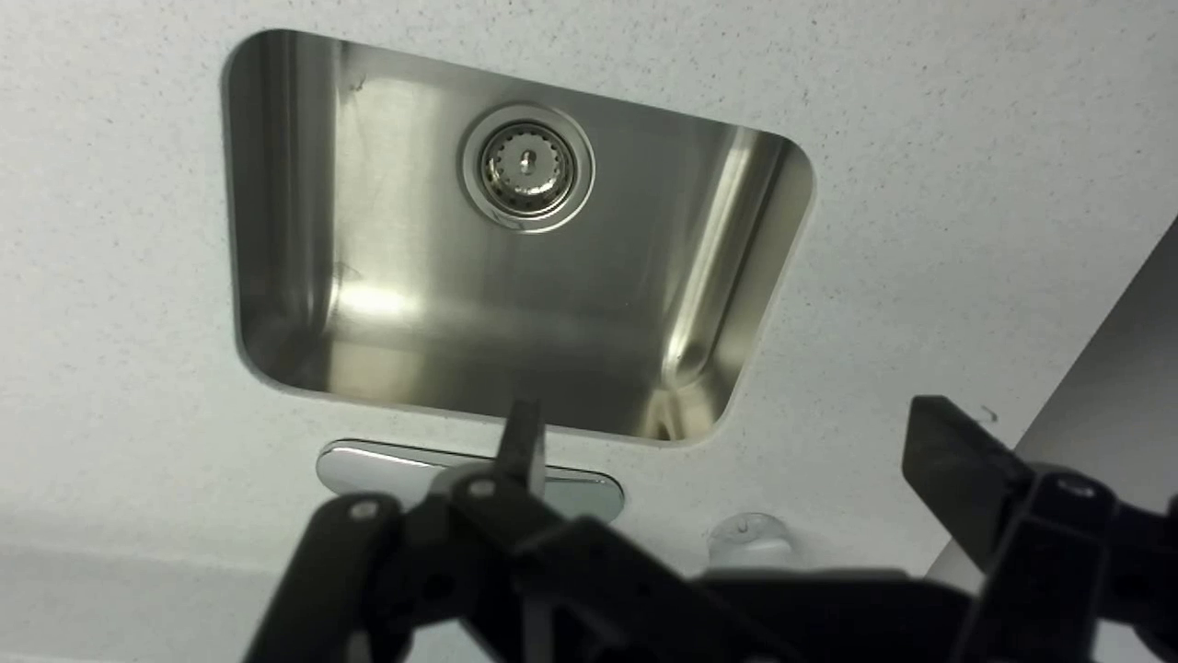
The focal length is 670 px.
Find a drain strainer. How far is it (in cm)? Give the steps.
Pixel: (525, 155)
Opposite edges: (464, 152), (591, 184)
Apparent span = √((591 - 464)² + (184 - 152)²) = 131 px
Real span ≈ 11.6 cm
Distance = focal length × real span / apparent span = 670 × 11.6 / 131 = 59.3 cm
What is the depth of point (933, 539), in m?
0.632
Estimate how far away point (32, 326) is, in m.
0.481
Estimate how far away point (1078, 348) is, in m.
0.523
